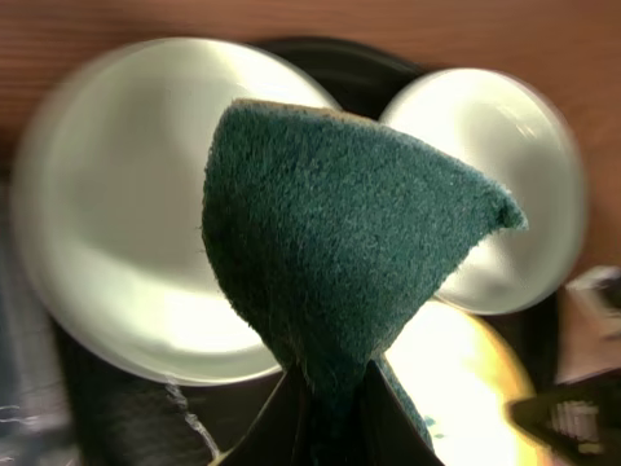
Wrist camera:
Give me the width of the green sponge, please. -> 0.057 metres
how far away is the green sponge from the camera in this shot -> 0.083 metres
